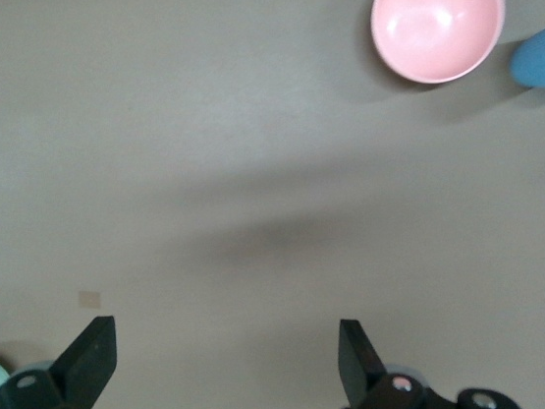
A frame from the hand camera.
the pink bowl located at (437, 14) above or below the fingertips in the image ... above
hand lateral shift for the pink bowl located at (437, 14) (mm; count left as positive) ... -222
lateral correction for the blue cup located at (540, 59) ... right
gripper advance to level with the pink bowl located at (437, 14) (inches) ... 11.6
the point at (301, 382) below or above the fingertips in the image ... below
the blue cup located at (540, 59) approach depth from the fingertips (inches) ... 9.7
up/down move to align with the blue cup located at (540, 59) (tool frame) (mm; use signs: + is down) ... -166
